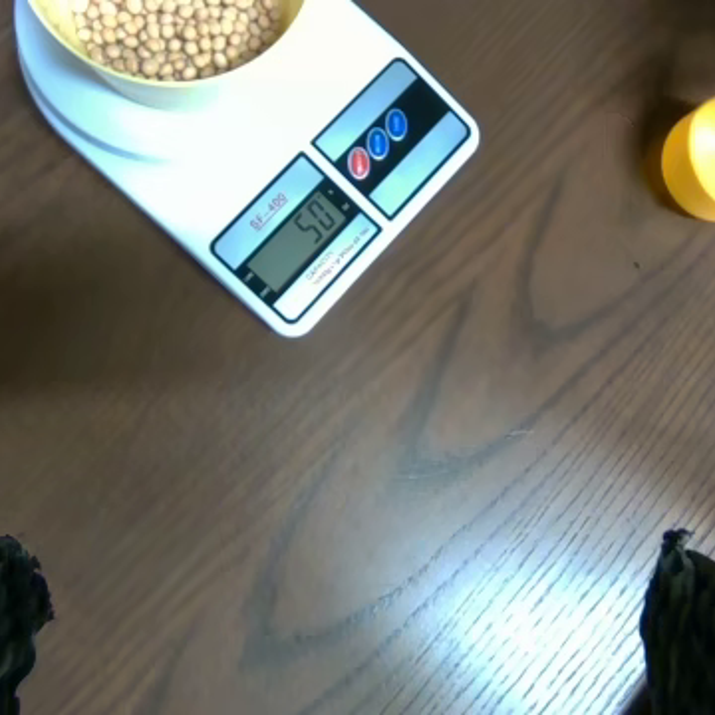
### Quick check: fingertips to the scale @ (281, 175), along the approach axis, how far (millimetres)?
~251 millimetres

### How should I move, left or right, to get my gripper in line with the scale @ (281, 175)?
left

